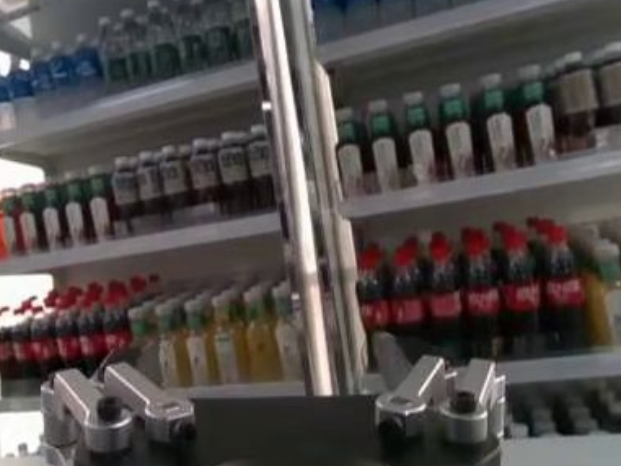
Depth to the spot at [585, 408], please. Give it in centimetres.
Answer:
approx. 116.3 centimetres
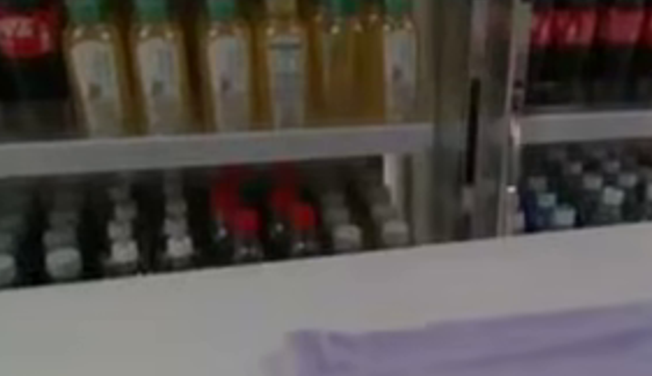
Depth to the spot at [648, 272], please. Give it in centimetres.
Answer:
approx. 47.7 centimetres
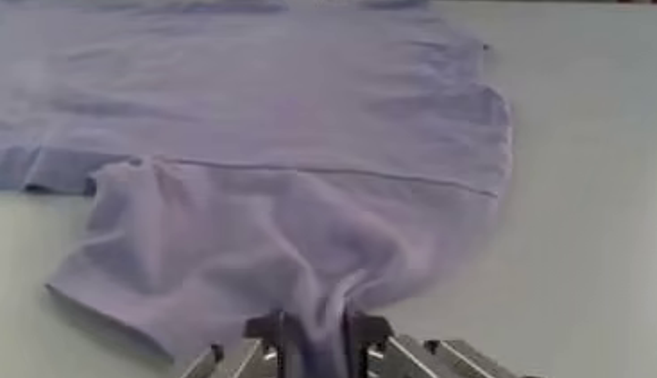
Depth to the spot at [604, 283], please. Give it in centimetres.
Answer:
approx. 29.2 centimetres
